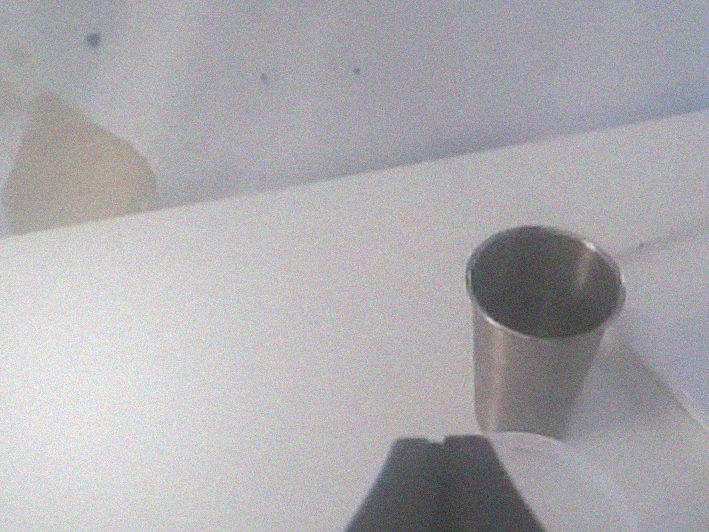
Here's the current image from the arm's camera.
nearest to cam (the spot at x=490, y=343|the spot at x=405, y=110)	the spot at x=490, y=343
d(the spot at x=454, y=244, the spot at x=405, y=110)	0.142 metres
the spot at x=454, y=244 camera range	0.680 metres
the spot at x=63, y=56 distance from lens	0.630 metres
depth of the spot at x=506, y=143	0.809 metres
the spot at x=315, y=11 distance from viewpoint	0.658 metres
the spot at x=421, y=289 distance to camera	0.644 metres
